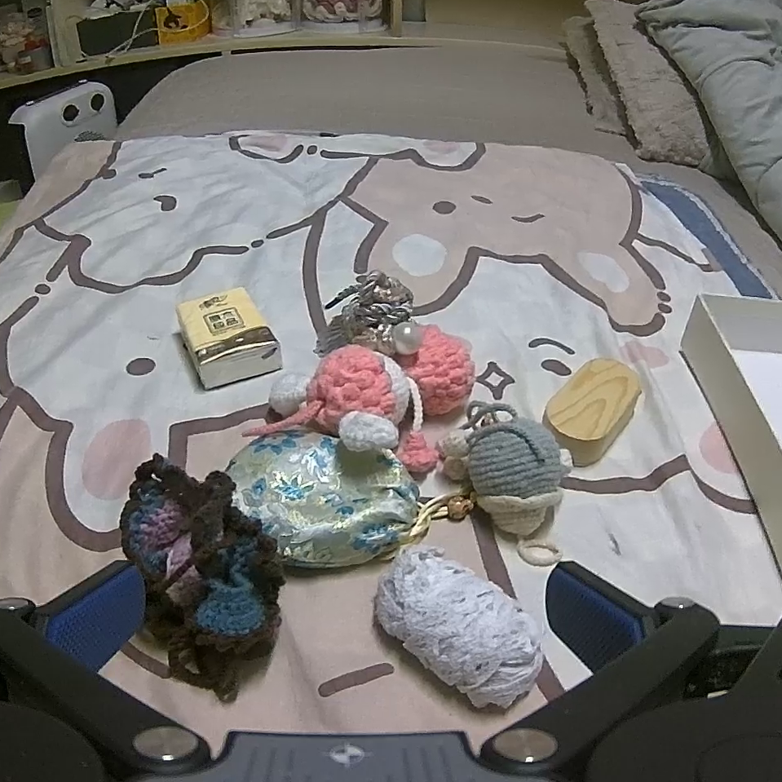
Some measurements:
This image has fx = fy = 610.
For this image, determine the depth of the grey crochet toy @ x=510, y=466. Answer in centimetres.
29.5

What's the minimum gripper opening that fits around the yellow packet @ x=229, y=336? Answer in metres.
0.056

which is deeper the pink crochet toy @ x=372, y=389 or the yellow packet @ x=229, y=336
yellow packet

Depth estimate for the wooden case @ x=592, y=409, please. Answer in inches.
14.1

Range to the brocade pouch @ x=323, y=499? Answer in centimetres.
29.5

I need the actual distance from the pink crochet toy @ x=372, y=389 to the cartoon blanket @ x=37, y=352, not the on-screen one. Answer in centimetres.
25.4

